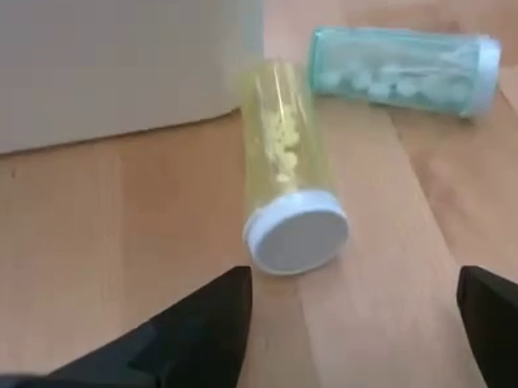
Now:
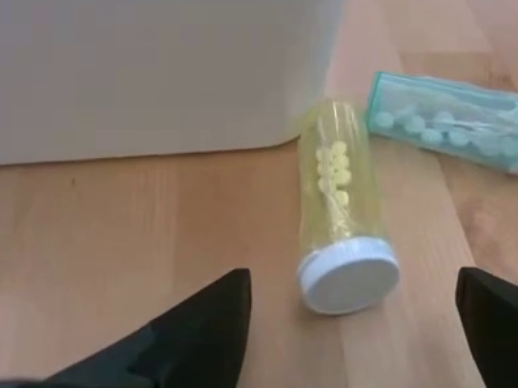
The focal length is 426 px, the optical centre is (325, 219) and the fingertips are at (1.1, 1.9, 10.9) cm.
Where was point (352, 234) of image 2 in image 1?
[296, 189]
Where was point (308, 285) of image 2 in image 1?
[254, 244]
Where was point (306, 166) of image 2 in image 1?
[250, 131]
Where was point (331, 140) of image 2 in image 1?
[273, 102]
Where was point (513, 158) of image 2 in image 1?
[462, 102]
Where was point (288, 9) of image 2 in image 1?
out of view
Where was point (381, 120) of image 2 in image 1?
[326, 78]
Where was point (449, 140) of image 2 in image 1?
[397, 92]
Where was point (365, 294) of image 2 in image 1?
[317, 250]
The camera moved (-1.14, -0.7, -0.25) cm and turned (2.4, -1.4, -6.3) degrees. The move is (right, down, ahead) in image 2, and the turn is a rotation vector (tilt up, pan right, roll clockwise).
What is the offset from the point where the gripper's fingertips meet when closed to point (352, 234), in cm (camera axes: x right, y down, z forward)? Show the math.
Match in image 1: (296, 189)
Lens distortion: small
With the camera's turn undone = (296, 189) rotated by (-2.4, 1.4, 6.3) degrees = (309, 204)
Parallax in x = 309 - 352 = -43 px
Pixels from centre = 309 - 325 = -16 px
Depth = (focal length * move right - pixels from centre * move ahead) / parallax = (426 * (-1.14) - (-16) * (-0.25)) / (-43) = (-485.64 - 4) / (-43) = -489.64 / (-43) = 11.4 cm
Right of the camera = (x - centre x) * depth / focal length = (352 - 325) * 11.4 / 426 = 0.7 cm
Down from the camera = (y - centre y) * depth / focal length = (234 - 219) * 11.4 / 426 = 0.4 cm
From the fingertips = (right, down, depth) - fingertips = (0.7, 0.4, 11.4) - (1.1, 1.9, 10.9) = (-0.4, -1.5, 0.5) cm
Between the fingers? maybe
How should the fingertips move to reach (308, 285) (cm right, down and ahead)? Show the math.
Match in image 1: (254, 244)
Lens distortion: small
With the camera's turn undone = (254, 244) rotated by (-2.4, 1.4, 6.3) degrees = (261, 254)
Parallax in x = 261 - 308 = -47 px
Pixels from centre = 261 - 325 = -64 px
Depth = (focal length * move right - pixels from centre * move ahead) / parallax = (426 * (-1.14) - (-64) * (-0.25)) / (-47) = (-485.64 - 16) / (-47) = -501.64 / (-47) = 10.7 cm
Right of the camera = (x - centre x) * depth / focal length = (308 - 325) * 10.7 / 426 = -0.4 cm
Down from the camera = (y - centre y) * depth / focal length = (285 - 219) * 10.7 / 426 = 1.7 cm
From the fingertips = (right, down, depth) - fingertips = (-0.4, 1.7, 10.7) - (1.1, 1.9, 10.9) = (-1.5, -0.2, -0.2) cm
Between the fingers? yes
